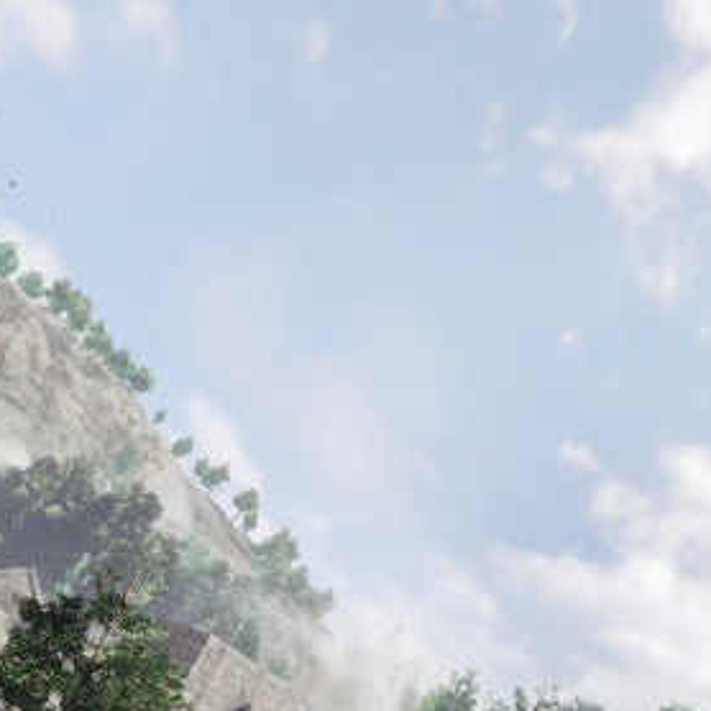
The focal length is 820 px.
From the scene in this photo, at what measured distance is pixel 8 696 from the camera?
1450 cm

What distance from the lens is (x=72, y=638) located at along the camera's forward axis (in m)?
14.9

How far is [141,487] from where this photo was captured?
6399cm

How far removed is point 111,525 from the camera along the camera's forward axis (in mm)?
62472

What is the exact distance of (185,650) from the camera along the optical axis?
28.3m

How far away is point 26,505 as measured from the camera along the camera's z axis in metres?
60.6

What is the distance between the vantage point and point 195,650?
91.2ft

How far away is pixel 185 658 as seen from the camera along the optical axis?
1101 inches

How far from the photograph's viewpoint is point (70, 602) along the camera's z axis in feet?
51.5
